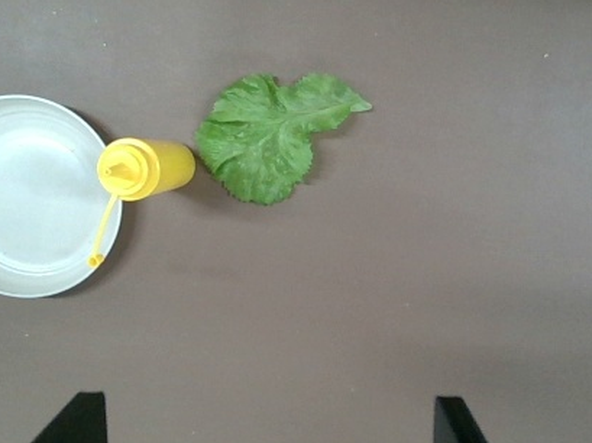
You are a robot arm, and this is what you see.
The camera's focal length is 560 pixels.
Alignment to the leaf, two components please: lateral and vertical. (Unit: cm) Use a full sentence.
Answer: To center the leaf on the tool axis, the gripper moves 4.0 cm to the left and 8.1 cm up.
How far forward must the end effector still travel before its fingertips come level with the leaf? (Unit: cm) Use a full sentence.
Answer: The gripper's remaining advance to be level with the leaf is 39.2 cm.
